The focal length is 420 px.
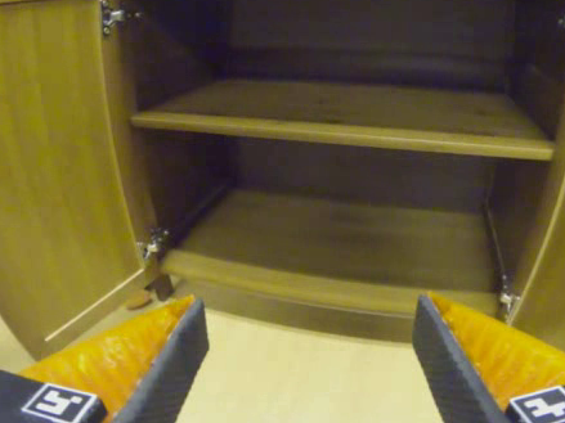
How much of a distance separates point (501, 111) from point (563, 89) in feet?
0.578

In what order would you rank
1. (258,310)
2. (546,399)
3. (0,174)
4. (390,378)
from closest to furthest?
(546,399) → (0,174) → (390,378) → (258,310)

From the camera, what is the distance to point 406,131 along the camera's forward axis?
0.453m

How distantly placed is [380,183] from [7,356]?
82.7cm

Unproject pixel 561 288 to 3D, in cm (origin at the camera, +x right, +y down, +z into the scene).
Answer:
(28.6, 10.6, 35.5)

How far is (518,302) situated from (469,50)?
1.693 feet

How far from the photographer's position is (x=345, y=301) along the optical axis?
0.596m

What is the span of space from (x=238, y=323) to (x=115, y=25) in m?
0.547

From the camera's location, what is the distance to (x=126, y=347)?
4.66 inches

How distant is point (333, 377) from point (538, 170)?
423 mm

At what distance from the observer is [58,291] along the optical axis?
51.7 cm

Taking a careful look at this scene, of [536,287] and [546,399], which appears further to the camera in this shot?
[536,287]

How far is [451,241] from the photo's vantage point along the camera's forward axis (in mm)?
729

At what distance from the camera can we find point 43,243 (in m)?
0.478

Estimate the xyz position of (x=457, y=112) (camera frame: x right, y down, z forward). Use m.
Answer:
(0.242, -0.149, 0.517)

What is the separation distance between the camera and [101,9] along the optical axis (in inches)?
16.89

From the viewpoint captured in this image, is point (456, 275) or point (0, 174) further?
point (456, 275)

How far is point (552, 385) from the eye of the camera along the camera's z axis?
0.083 metres

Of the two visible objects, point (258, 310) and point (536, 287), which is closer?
point (536, 287)

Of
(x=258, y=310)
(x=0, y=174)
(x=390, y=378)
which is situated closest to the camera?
(x=0, y=174)

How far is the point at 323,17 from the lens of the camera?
704 millimetres

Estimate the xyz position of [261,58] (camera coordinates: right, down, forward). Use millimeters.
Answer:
(-45, -349, 782)

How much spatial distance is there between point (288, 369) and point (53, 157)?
0.460 meters
